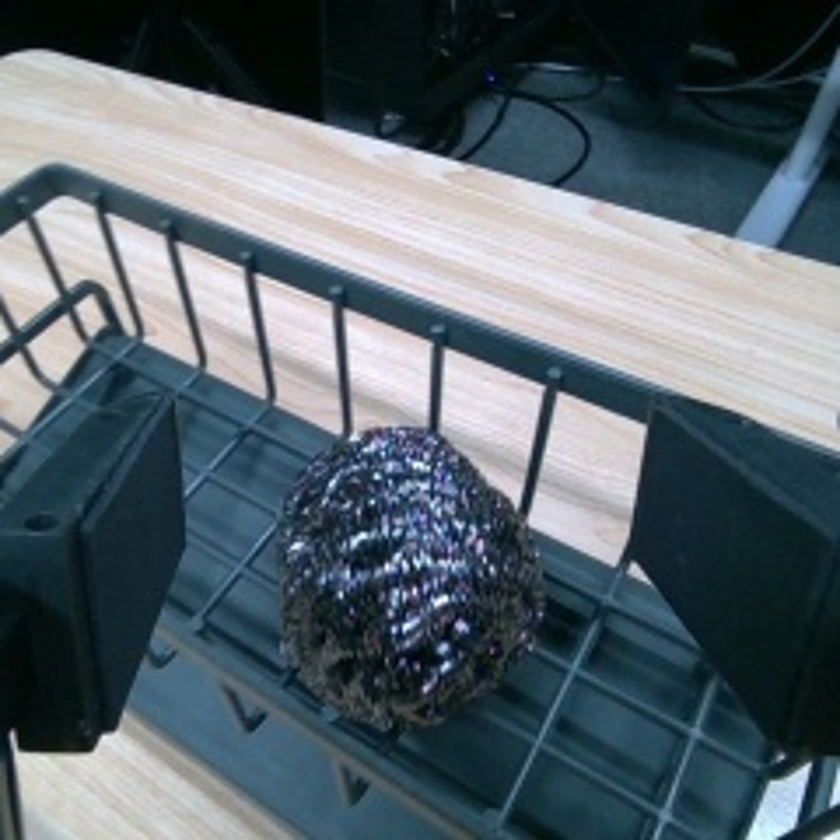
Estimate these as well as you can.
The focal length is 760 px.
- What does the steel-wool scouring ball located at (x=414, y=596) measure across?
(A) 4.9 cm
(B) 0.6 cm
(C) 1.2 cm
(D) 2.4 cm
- A
